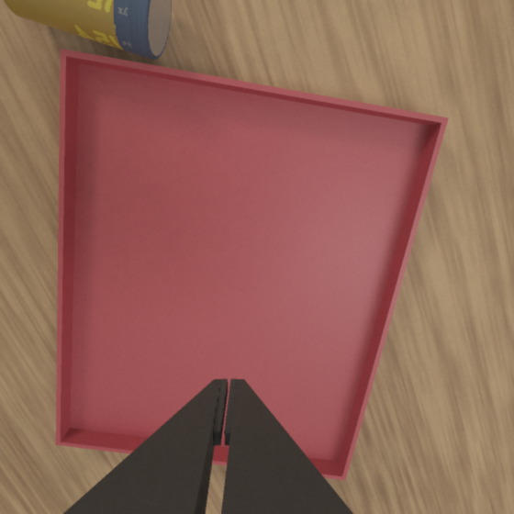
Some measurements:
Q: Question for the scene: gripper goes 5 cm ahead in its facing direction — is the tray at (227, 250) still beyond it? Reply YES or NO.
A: YES
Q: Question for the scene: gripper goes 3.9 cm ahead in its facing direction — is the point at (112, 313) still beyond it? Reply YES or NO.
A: YES
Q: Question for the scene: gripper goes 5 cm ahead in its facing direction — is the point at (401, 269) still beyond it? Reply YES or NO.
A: YES
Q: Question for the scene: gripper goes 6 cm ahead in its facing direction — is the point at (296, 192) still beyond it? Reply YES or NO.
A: YES
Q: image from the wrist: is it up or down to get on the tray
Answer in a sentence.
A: Per the wrist feed, pointing the jaws at the tray needs a move up.
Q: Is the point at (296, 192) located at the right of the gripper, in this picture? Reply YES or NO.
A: YES
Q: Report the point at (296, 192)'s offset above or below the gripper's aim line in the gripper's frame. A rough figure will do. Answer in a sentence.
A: To bring the jaws onto the point at (296, 192) vertically in the wrist view, the gripper should travel 6 cm up.
